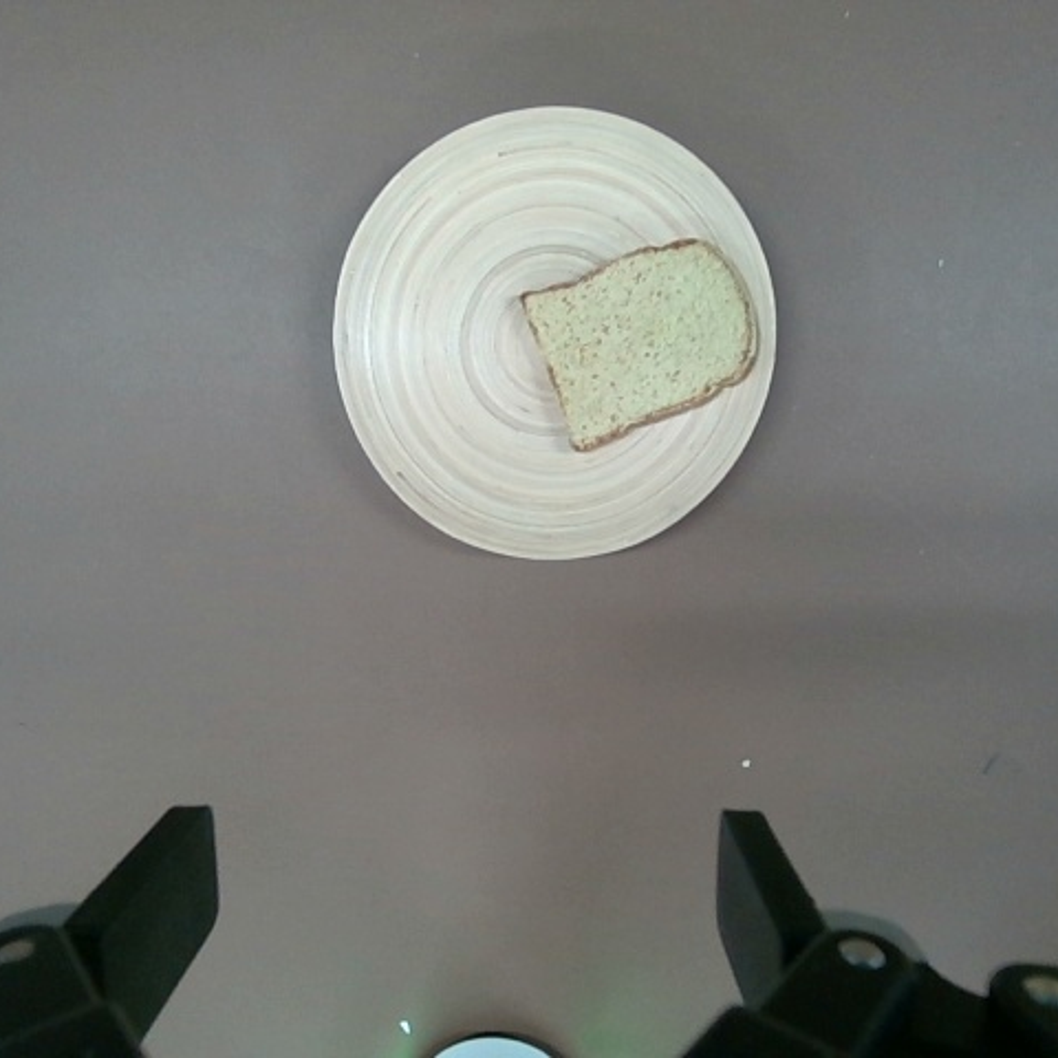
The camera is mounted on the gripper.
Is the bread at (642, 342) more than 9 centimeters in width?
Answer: Yes
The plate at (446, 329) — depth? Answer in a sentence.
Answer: From the look of it, the plate at (446, 329) is 61.0 centimeters from the camera.
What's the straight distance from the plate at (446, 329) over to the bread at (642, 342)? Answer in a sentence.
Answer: The Euclidean distance from the plate at (446, 329) to the bread at (642, 342) measures 14.0 centimeters.
